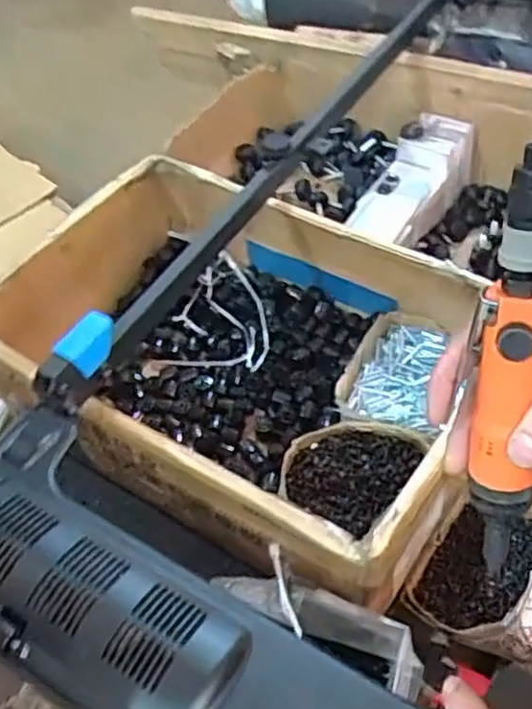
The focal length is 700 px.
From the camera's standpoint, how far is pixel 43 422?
0.605 meters

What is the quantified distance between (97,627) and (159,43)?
3.384 feet

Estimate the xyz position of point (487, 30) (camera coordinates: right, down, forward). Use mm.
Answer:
(328, -476, 1058)

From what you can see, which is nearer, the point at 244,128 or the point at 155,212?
the point at 155,212

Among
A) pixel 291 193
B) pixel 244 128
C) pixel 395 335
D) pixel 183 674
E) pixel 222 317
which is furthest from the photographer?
pixel 244 128

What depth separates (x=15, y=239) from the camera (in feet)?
6.861

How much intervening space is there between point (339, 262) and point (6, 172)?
5.654 feet

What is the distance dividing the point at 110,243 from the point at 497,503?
0.687 metres

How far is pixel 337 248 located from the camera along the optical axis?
82.8cm

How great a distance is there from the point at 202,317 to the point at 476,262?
14.79 inches

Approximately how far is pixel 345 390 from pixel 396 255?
0.158m

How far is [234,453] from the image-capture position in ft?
2.684

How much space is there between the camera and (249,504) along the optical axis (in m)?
0.598

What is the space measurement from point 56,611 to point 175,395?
412mm

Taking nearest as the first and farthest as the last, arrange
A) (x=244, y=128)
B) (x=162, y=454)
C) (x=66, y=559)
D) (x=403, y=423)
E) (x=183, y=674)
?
(x=183, y=674) → (x=66, y=559) → (x=162, y=454) → (x=403, y=423) → (x=244, y=128)

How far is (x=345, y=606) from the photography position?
587 millimetres

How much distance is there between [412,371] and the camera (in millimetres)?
796

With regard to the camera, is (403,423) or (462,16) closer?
(403,423)

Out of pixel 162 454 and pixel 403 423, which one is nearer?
pixel 162 454

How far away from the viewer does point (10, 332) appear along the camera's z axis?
0.829 metres

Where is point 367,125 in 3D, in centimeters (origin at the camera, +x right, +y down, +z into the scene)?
(16.1, -35.7, 112.7)

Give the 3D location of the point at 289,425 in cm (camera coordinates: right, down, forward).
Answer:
(2.7, 8.3, 81.2)

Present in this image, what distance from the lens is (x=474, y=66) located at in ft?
3.221
